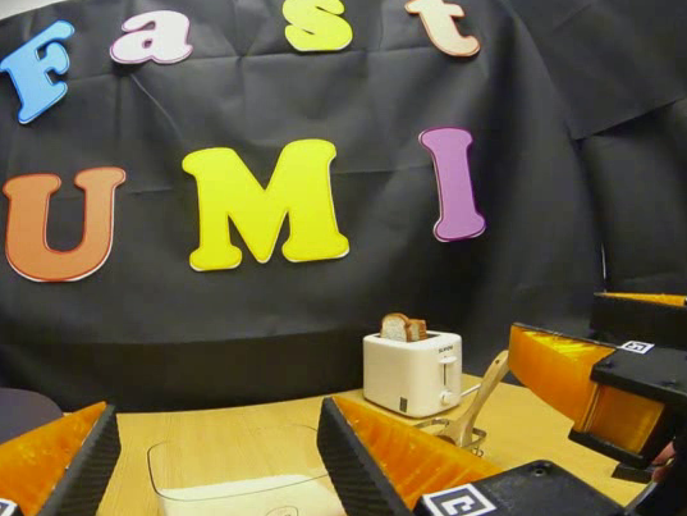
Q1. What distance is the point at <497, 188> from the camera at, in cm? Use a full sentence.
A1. Seen from the camera, the point at <497, 188> lies at a depth of 91.8 cm.

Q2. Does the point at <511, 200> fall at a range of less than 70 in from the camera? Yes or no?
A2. yes

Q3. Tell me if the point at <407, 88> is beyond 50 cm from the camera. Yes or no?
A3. yes

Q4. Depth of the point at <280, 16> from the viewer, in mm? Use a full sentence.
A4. The point at <280, 16> appears at a camera distance of 865 mm.

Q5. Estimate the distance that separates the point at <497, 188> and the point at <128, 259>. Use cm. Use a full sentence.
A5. The point at <128, 259> lies at a distance from the point at <497, 188> of about 84.6 cm.

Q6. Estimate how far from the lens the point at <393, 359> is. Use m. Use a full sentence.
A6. The point at <393, 359> is at a depth of 0.718 m.

